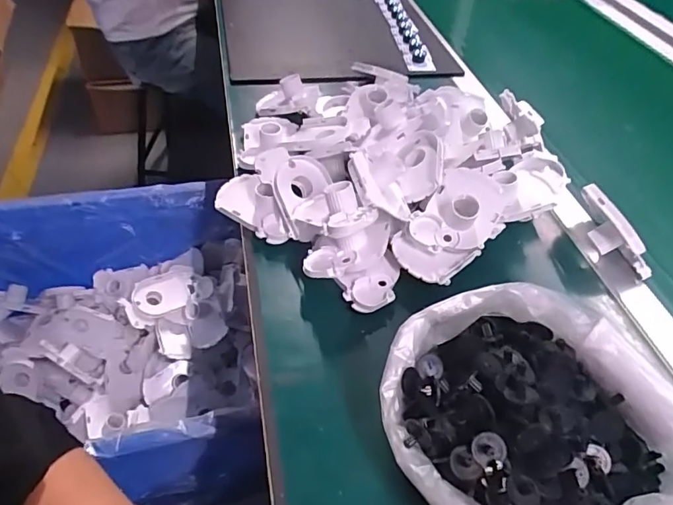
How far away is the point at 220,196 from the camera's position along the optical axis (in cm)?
50.7

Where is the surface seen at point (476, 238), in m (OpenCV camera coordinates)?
(0.129, -0.013, 0.445)

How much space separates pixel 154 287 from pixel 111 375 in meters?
0.157

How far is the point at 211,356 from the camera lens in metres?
0.779

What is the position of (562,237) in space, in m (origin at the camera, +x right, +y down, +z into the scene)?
(0.255, -0.017, 0.544)

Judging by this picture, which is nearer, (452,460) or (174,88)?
(452,460)

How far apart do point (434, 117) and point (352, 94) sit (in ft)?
0.396

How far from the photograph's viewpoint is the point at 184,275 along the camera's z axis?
788 mm

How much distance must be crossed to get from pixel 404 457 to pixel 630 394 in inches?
6.10

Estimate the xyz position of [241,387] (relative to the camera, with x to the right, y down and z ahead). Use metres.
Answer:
(-0.145, 0.205, 0.734)

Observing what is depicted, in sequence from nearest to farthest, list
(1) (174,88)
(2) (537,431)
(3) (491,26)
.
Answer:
(2) (537,431) < (1) (174,88) < (3) (491,26)

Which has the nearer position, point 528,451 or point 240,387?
point 528,451

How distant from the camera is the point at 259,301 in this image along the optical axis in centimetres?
43.2

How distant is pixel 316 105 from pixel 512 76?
3.650 feet

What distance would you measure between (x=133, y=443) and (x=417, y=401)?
0.331 m

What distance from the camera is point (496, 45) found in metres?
1.395

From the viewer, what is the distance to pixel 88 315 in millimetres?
760

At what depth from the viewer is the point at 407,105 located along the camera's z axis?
545 millimetres

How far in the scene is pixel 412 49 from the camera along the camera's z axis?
74.2cm

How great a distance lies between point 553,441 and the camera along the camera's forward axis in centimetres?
28.8

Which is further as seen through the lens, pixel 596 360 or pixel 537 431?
pixel 596 360

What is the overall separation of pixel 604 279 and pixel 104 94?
5.601ft

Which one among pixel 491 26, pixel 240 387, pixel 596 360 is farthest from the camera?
pixel 491 26
